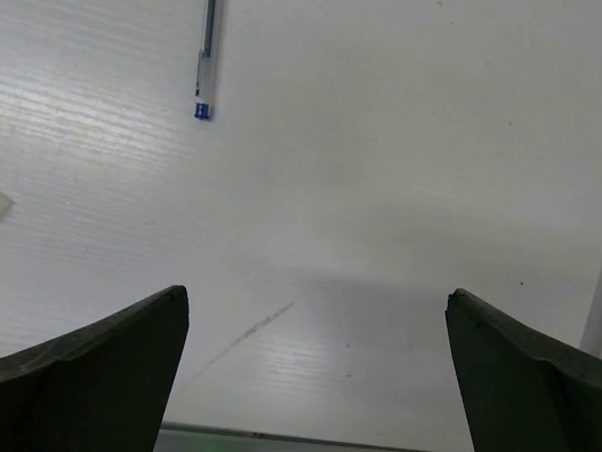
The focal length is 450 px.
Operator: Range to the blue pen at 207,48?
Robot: Around 25.8 cm.
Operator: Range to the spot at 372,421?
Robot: Around 29.2 cm.
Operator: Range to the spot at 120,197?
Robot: Around 26.2 cm.
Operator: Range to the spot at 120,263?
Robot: Around 26.6 cm.
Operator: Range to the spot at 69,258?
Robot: Around 26.3 cm.
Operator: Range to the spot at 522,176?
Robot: Around 28.6 cm.
